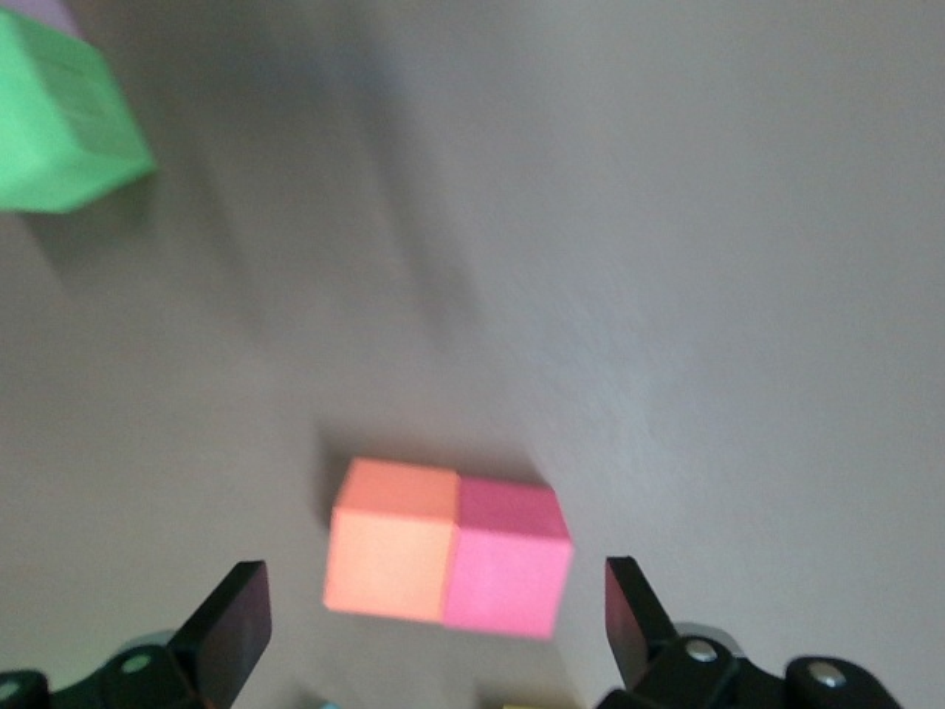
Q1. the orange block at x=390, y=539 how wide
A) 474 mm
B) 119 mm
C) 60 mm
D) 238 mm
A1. C) 60 mm

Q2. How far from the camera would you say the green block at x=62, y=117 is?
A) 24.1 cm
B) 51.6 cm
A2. A) 24.1 cm

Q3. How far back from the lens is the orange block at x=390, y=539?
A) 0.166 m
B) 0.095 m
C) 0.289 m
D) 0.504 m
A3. C) 0.289 m

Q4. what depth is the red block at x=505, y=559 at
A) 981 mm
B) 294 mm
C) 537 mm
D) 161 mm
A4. B) 294 mm

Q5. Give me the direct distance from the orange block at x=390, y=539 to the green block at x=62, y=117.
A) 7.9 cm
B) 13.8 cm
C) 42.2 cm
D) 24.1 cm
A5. D) 24.1 cm

